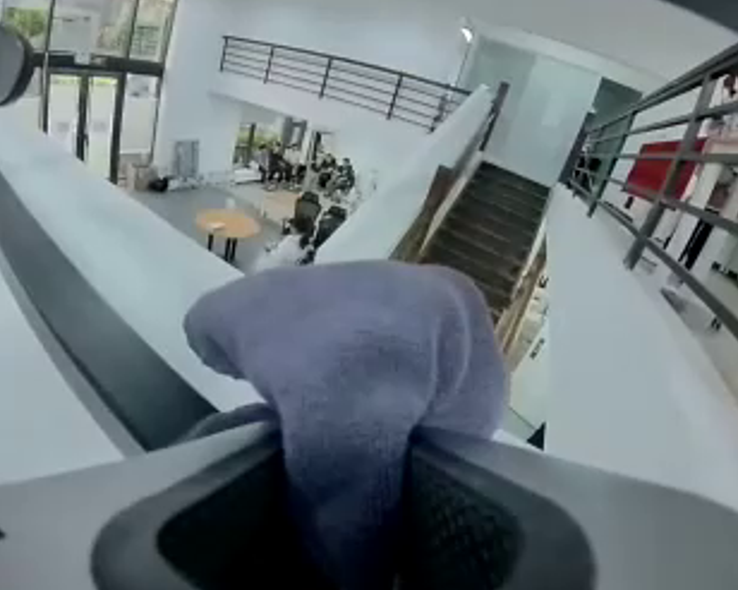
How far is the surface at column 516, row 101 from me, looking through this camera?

6512 mm

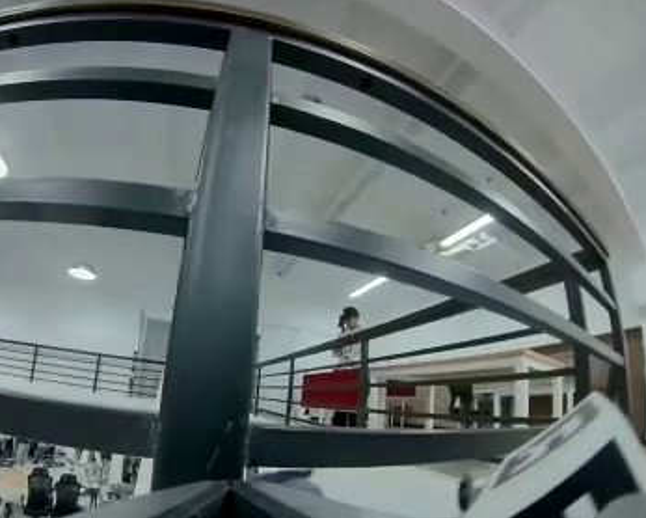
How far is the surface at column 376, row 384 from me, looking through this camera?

1933 mm

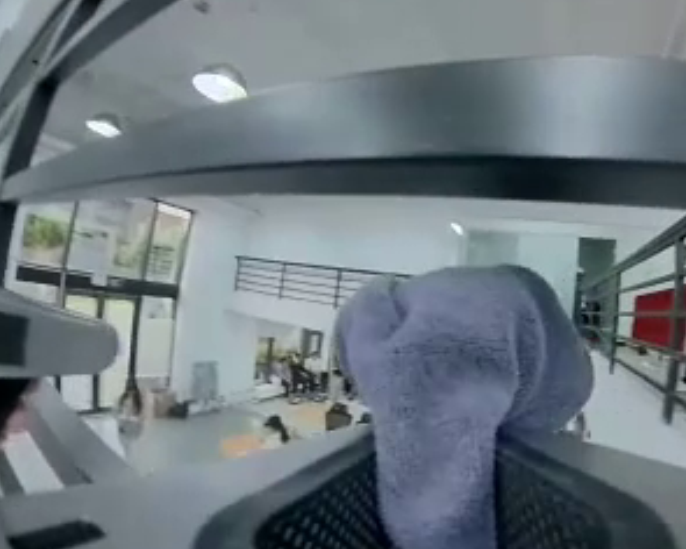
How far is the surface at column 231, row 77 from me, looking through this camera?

2973 mm

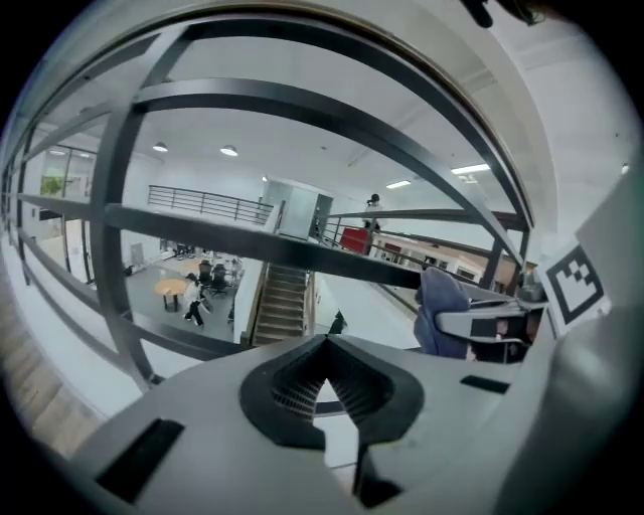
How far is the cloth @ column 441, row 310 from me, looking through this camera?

166 mm

